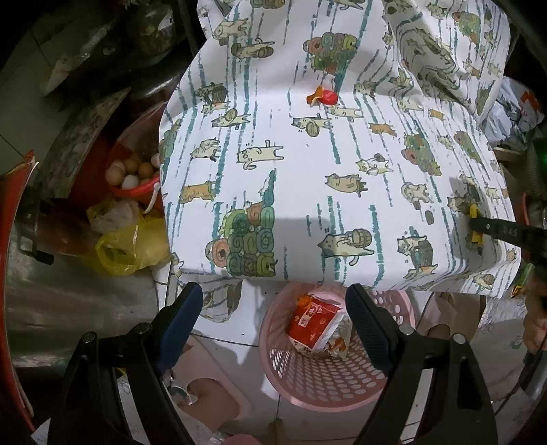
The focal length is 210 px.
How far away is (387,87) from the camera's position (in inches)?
9.43

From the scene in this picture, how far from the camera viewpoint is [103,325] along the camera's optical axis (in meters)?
0.295

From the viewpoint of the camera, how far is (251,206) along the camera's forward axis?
20.2cm

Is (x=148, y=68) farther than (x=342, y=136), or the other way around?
(x=148, y=68)

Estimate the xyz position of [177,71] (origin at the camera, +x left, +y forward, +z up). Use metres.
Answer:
(0.226, 0.360, 0.373)

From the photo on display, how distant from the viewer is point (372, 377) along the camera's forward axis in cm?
26.7

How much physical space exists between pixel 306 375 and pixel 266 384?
16.4cm

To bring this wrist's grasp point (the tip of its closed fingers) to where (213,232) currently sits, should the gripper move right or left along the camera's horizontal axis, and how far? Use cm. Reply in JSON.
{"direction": "left", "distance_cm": 5.6}

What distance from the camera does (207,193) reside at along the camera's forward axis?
0.210 meters

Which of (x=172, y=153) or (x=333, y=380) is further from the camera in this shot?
(x=333, y=380)

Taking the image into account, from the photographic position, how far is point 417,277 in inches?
7.08

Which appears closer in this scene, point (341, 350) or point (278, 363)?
point (278, 363)

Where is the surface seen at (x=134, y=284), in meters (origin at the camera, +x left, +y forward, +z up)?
(0.322, 0.405, -0.131)

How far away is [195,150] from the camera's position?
0.233 metres

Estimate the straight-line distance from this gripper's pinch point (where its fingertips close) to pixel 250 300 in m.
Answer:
0.390

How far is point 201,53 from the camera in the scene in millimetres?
172

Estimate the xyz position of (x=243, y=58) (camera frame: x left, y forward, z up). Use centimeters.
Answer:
(3.6, 19.9, 21.3)

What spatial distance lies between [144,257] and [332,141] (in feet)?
1.277

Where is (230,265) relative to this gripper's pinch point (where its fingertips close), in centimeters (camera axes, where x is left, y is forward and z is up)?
(3.7, 5.3, 0.1)

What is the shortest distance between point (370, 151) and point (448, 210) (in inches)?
4.96

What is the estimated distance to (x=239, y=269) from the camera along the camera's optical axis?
0.599 feet

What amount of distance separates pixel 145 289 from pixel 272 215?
0.419m

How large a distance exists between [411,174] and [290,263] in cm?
18.4

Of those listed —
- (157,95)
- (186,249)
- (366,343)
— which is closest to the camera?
(366,343)

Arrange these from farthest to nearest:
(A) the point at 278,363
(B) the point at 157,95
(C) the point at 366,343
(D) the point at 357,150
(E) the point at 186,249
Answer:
(B) the point at 157,95 → (A) the point at 278,363 → (D) the point at 357,150 → (E) the point at 186,249 → (C) the point at 366,343

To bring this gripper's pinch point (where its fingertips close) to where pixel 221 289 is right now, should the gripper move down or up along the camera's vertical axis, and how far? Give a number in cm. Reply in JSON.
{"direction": "down", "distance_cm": 6.7}

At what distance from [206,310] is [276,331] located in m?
0.130
